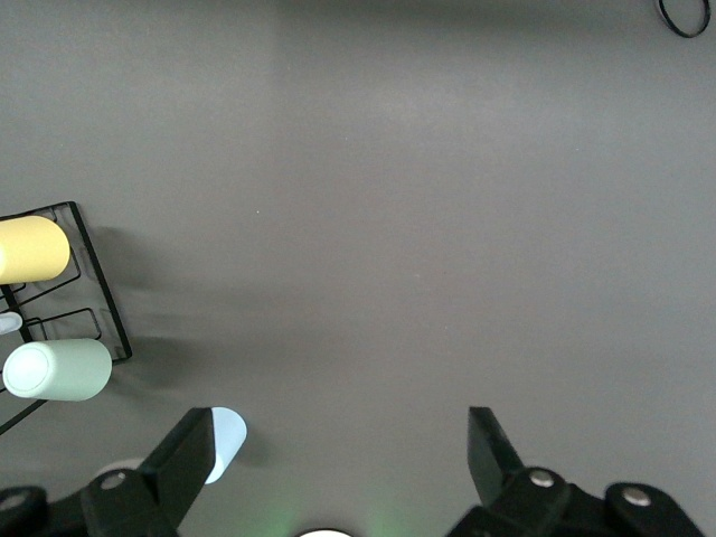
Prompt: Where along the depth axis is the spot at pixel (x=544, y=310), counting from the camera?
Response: The camera depth at the spot at pixel (x=544, y=310) is 60.4 cm.

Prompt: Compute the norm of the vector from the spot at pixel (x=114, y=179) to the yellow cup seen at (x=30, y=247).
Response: The distance separating the spot at pixel (x=114, y=179) and the yellow cup seen at (x=30, y=247) is roughly 14.0 cm.

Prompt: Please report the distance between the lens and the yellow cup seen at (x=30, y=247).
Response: The distance between the camera and the yellow cup seen at (x=30, y=247) comes out to 45.5 cm.

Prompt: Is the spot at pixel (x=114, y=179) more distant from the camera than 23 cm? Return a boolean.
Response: true

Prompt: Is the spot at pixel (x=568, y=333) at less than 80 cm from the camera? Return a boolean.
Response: true

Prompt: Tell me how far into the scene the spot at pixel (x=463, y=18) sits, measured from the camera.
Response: The distance from the camera to the spot at pixel (x=463, y=18) is 51.5 cm.

